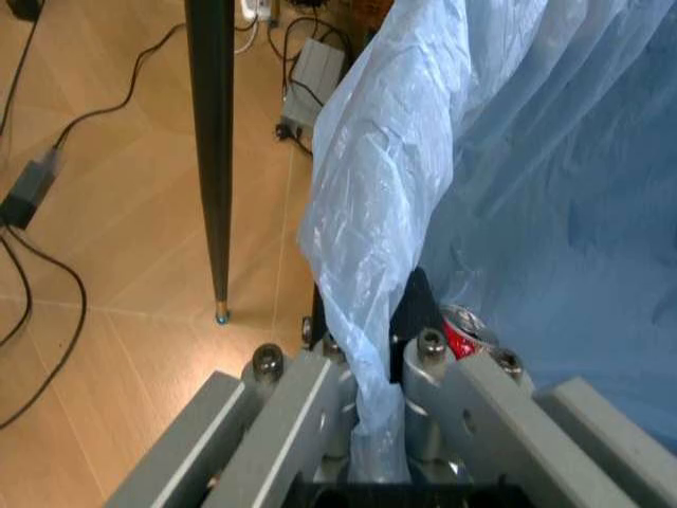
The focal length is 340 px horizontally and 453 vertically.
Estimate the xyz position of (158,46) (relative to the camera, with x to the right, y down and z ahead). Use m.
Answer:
(-0.556, -0.494, 1.059)

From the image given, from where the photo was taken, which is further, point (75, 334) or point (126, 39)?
point (126, 39)

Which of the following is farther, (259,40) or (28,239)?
(259,40)

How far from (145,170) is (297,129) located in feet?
1.396

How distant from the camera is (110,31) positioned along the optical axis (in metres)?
1.049

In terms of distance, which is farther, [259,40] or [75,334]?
[259,40]

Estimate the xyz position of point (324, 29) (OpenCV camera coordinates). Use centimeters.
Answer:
(-4.6, -59.2, 118.2)

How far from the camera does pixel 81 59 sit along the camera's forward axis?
100.4 centimetres

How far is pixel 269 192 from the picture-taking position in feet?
3.155

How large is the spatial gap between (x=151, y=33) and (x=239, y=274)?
67.9 cm

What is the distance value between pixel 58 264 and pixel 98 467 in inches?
14.79

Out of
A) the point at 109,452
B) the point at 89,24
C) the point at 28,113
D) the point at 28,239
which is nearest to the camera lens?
the point at 109,452

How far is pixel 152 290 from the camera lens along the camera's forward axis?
0.835 m

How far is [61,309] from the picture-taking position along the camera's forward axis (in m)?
0.791

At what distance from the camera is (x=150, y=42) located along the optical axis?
105.9 centimetres

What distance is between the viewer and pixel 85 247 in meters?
0.842

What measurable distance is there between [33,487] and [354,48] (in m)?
1.205

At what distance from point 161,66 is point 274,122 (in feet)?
1.210

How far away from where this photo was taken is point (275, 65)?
3.618 ft

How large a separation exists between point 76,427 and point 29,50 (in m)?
0.836

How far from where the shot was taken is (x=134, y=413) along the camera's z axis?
0.749 meters

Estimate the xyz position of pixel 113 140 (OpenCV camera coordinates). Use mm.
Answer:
(-615, -244, 939)

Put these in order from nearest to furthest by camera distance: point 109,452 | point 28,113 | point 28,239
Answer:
point 109,452 → point 28,239 → point 28,113
